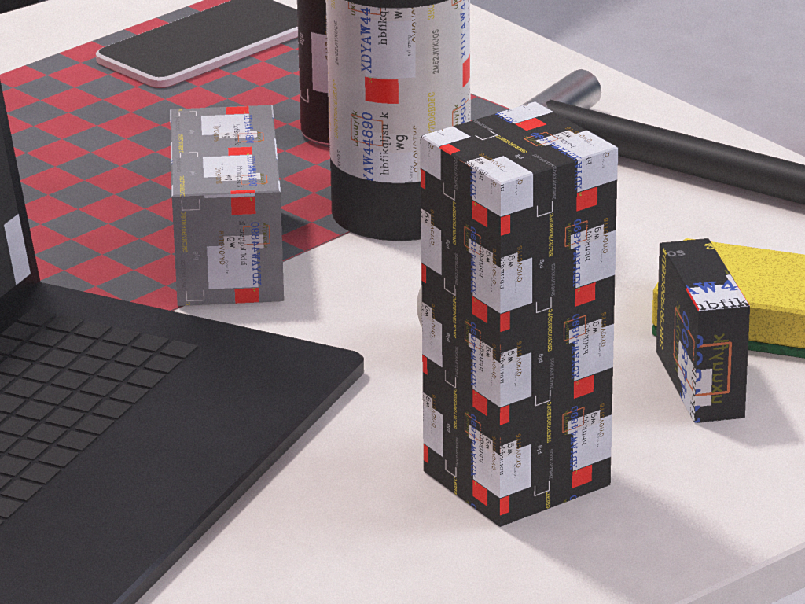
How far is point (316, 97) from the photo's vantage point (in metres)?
2.041

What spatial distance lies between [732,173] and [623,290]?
15.1cm

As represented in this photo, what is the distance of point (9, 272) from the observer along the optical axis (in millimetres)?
1837

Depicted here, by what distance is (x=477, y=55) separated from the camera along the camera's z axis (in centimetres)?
219.4

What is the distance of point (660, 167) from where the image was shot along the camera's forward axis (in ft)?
6.651

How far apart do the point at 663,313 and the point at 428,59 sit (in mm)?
227

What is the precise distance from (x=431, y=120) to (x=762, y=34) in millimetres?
2016

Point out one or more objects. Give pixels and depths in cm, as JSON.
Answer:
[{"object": "phone", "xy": [201, 42], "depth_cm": 219.7}, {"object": "box", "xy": [518, 310], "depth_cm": 158.5}]

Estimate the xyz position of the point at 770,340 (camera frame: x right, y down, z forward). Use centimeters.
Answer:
(21.2, 2.2, 179.9)

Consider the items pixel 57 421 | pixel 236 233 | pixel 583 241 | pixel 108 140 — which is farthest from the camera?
pixel 108 140

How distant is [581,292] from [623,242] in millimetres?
330

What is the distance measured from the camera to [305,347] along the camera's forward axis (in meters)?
1.790

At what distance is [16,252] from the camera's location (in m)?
1.843

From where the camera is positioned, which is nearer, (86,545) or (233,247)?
(86,545)

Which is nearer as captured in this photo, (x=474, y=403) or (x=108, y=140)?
(x=474, y=403)

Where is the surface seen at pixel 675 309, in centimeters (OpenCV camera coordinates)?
(15.3, 0.4, 175.0)

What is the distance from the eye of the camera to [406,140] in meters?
1.904

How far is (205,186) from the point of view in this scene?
1.837m
